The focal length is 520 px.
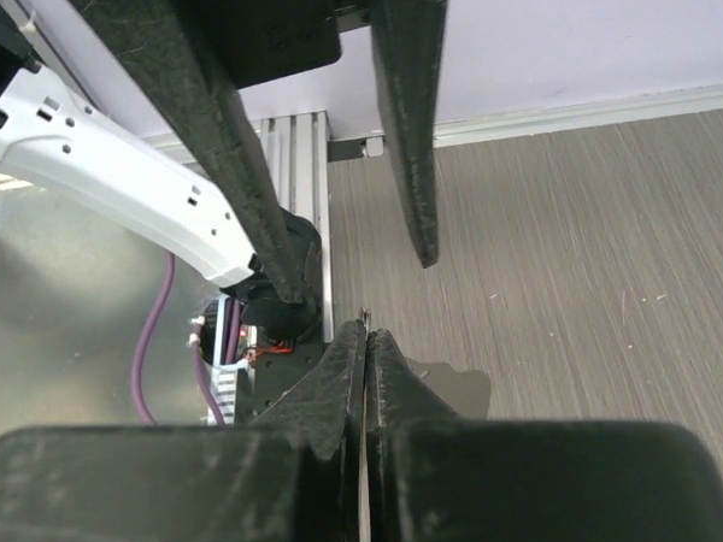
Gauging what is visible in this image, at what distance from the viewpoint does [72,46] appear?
61.9 cm

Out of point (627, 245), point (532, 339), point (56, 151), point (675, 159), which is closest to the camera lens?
point (56, 151)

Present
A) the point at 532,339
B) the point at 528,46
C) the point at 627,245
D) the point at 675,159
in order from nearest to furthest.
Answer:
the point at 532,339, the point at 627,245, the point at 675,159, the point at 528,46

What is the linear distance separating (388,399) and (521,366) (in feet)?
1.44

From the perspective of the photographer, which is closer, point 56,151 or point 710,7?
point 56,151

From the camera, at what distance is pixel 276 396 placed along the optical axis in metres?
0.51

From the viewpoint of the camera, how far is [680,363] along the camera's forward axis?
47.6 centimetres

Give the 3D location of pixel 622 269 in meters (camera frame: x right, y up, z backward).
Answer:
(0.273, 0.002, -0.534)

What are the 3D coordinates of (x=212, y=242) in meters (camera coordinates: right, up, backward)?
(-0.112, 0.021, -0.396)

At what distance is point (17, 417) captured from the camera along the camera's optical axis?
542 millimetres

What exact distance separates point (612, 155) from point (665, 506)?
2.171 feet

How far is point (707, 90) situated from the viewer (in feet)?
2.19

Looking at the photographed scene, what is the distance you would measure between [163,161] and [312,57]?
0.25 meters

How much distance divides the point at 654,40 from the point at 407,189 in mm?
662

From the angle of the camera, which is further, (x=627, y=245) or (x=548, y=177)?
(x=548, y=177)

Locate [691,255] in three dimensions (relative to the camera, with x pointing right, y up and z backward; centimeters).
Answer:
(34.4, 1.6, -53.0)

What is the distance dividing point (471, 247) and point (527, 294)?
8.0 centimetres

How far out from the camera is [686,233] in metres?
0.54

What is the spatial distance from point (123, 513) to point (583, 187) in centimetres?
63.4

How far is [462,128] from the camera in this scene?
69.8 cm

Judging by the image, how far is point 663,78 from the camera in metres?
0.69

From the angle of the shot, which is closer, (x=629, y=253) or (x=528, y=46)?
(x=629, y=253)

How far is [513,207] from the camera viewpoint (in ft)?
1.95
